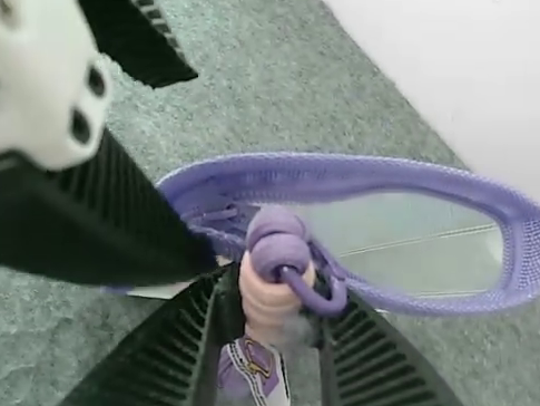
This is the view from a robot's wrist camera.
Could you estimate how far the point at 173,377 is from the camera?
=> Approx. 9.0 centimetres.
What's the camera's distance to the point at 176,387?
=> Approx. 8.8 centimetres.
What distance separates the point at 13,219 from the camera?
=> Approx. 8.1 centimetres.
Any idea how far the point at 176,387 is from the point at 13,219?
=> Approx. 3.8 centimetres.
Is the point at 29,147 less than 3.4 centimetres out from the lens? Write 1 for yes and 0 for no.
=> 0
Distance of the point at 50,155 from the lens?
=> Approx. 7.5 centimetres.
